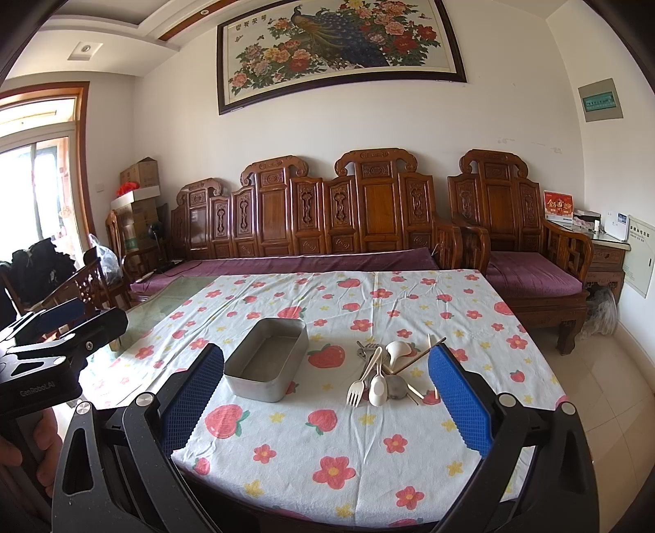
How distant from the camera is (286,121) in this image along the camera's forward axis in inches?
58.90

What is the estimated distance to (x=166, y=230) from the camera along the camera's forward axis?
1946 millimetres

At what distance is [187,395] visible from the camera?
0.256ft

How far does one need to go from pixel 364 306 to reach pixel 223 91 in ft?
6.341

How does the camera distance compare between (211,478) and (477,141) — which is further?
(477,141)

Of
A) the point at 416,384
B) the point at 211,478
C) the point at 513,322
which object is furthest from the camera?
the point at 513,322

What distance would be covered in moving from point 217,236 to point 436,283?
5.311 ft

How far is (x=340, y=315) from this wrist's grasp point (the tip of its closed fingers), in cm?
54.7

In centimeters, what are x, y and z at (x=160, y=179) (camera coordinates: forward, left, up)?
(188.3, 157.0, 91.7)

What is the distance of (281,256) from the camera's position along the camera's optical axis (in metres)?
1.644

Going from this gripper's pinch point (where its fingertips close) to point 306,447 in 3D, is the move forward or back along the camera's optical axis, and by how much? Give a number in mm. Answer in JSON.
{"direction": "forward", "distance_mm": 187}

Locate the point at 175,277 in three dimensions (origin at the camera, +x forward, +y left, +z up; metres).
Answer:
(1.509, 1.035, -0.004)

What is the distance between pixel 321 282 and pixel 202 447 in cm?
66.7

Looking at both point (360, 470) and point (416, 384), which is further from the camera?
point (416, 384)

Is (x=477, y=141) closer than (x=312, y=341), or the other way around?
(x=312, y=341)

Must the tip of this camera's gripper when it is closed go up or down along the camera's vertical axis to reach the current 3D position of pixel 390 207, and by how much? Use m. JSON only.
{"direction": "up", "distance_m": 0.458}

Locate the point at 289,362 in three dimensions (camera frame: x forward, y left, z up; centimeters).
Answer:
(44.5, 6.8, -15.8)

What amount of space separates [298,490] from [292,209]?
157.1 centimetres

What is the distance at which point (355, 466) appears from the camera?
27.6 centimetres

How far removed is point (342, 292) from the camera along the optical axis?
0.802 meters

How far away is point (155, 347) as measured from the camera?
58.3cm

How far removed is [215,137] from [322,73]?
0.954 meters

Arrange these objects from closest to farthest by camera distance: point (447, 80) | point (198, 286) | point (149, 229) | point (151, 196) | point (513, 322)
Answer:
point (513, 322), point (198, 286), point (447, 80), point (149, 229), point (151, 196)

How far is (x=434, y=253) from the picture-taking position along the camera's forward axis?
131.6cm

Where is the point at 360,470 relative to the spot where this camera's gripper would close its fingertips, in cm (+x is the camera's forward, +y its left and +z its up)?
(14.0, -4.5, -22.8)

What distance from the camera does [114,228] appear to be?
1.525 m

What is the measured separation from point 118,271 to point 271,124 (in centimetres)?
163.7
